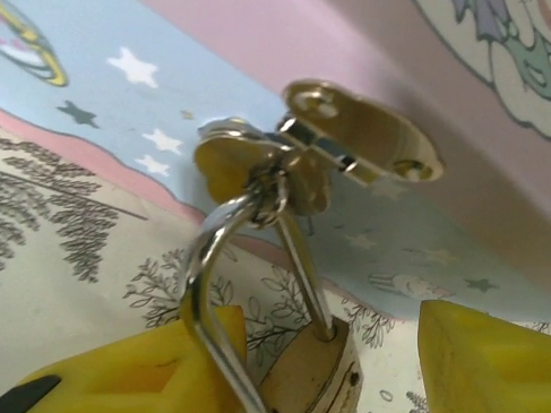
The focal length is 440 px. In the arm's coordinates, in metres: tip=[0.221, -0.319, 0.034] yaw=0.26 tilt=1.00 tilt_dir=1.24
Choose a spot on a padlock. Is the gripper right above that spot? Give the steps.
Padlock: pixel (318, 380)
Where the gripper would land: (305, 324)
Gap right in the image ≈ 0.000 m
Gap up in the image ≈ -0.011 m
Image right, in the arm's axes = (cos(yaw), sin(yaw)) = (cos(0.26), sin(0.26)) = (0.966, 0.257)
Image up, in the arm's axes = (-sin(yaw), cos(yaw)) = (-0.257, 0.966)
Move = gap right · image right + gap up · image up = 0.000 · (0.966, 0.257) + (-0.011) · (-0.257, 0.966) = (0.003, -0.011) m
New position = tip + move = (0.221, -0.319) + (0.003, -0.011) = (0.224, -0.330) m
Distance to move = √(0.003² + (-0.011)²) = 0.011 m
Lined up (within 0.02 m)? 0.011 < 0.02, so yes
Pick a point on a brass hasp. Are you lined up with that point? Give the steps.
Brass hasp: pixel (366, 135)
Where the gripper would land: (305, 324)
Gap right in the image ≈ -0.029 m (as if seen from straight overhead; perspective puts the point's pixel right of the landing spot)
Gap up in the image ≈ 0.022 m
Image right, in the arm's axes = (cos(yaw), sin(yaw)) = (cos(0.26), sin(0.26)) = (0.966, 0.257)
Image up, in the arm's axes = (-sin(yaw), cos(yaw)) = (-0.257, 0.966)
Move = gap right · image right + gap up · image up = -0.029 · (0.966, 0.257) + 0.022 · (-0.257, 0.966) = (-0.034, 0.014) m
New position = tip + move = (0.221, -0.319) + (-0.034, 0.014) = (0.187, -0.305) m
Distance to move = √((-0.034)² + 0.014²) = 0.037 m
Lined up (within 0.02 m)? 0.037 ≥ 0.02, so no
